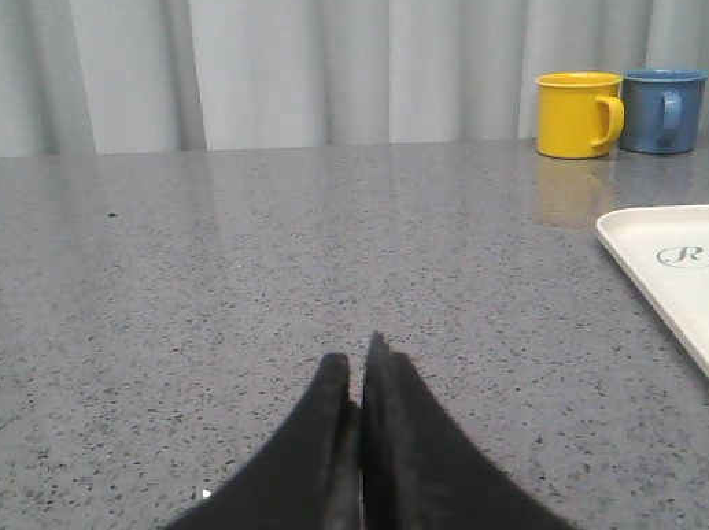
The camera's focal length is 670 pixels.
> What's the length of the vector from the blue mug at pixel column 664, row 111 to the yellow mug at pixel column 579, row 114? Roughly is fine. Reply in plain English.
Close to 0.07 metres.
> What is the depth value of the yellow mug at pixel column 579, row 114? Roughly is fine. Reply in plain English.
0.59 metres from the camera.
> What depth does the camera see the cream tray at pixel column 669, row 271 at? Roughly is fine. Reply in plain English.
It's about 0.37 metres away.
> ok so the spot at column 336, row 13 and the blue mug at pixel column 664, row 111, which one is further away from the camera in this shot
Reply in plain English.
That would be the spot at column 336, row 13.
